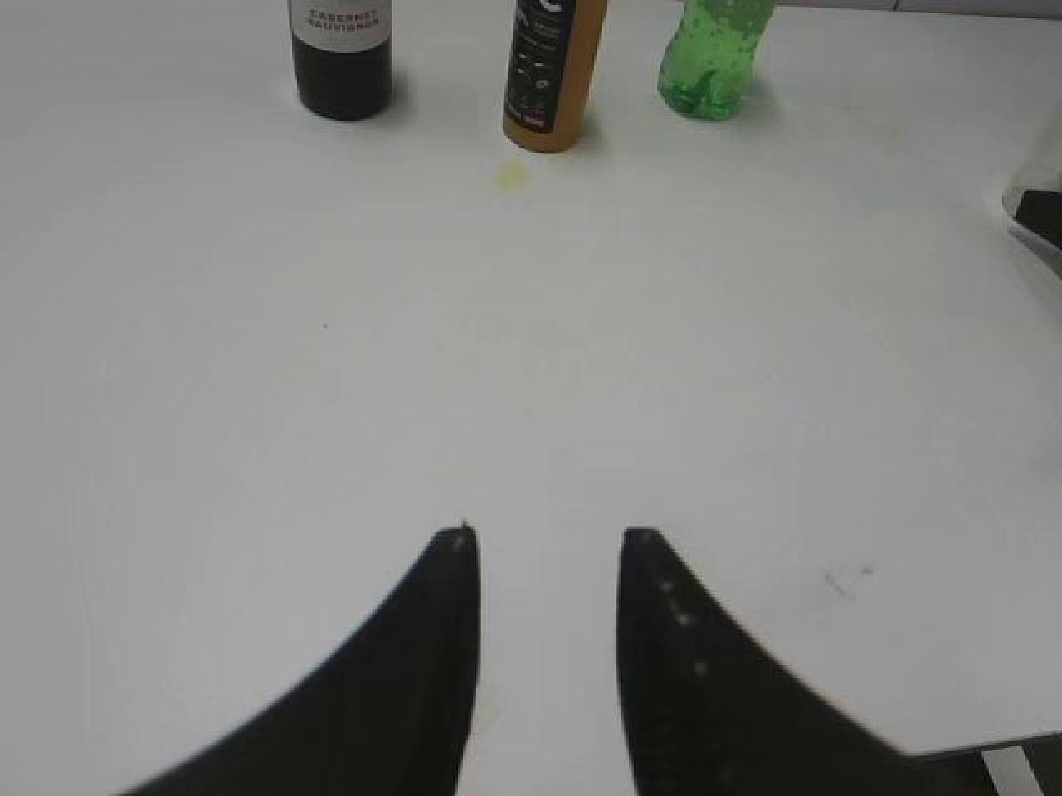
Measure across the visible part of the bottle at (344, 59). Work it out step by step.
Actual size ≈ 5.7 cm
Opposite edges: (293, 61), (388, 58)
Apparent size = √((388 − 293)² + (61 − 58)²) = 95 px
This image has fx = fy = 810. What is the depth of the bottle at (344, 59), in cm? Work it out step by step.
Distance from the camera = focal length × actual size ÷ apparent size = 810 × 5.7 ÷ 95 = 48.6 cm
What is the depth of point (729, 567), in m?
0.362
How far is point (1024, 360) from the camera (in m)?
0.455
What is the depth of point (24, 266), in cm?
42.6
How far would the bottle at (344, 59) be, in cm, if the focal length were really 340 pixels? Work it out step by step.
Distance from the camera = focal length × actual size ÷ apparent size = 340 × 5.7 ÷ 95 = 20.4 cm
